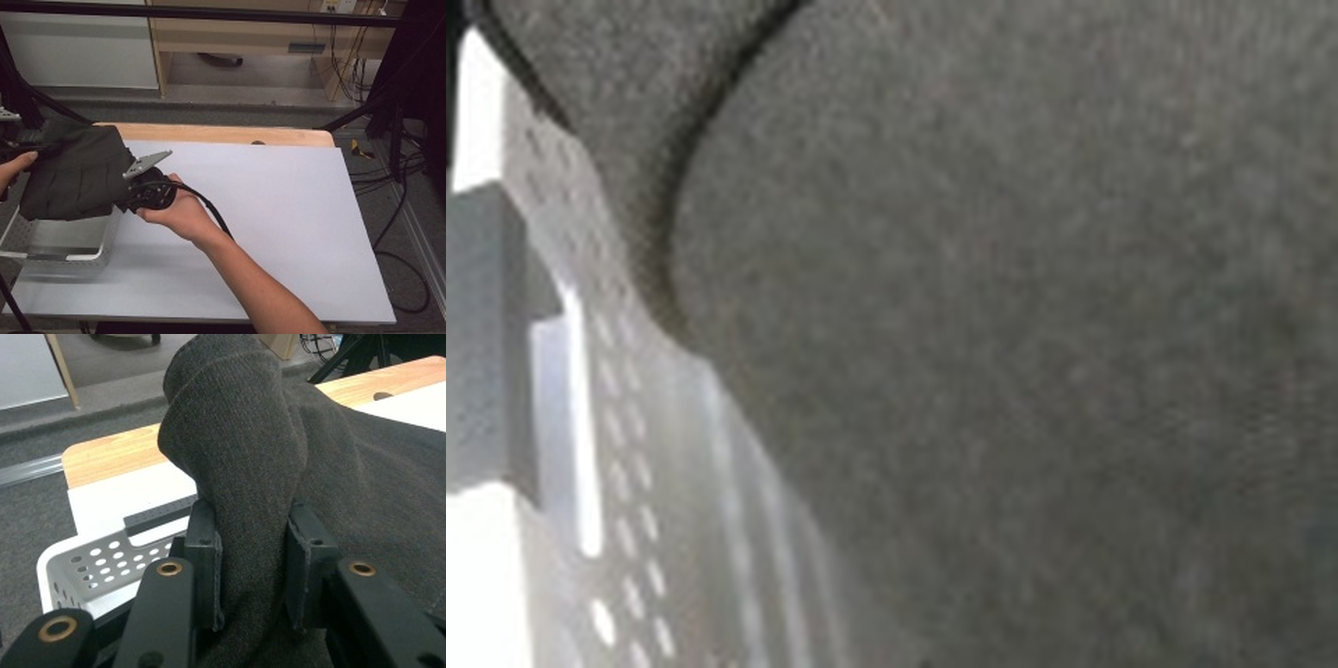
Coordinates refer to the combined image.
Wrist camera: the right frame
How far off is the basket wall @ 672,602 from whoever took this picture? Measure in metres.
Around 0.286 m
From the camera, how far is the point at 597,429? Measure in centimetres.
Around 28.1 cm
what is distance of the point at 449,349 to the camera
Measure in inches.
Around 9.8 in
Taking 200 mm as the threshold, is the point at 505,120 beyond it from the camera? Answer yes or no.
Yes
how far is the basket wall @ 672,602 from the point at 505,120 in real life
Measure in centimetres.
Around 10.8 cm
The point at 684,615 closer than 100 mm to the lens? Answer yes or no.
No
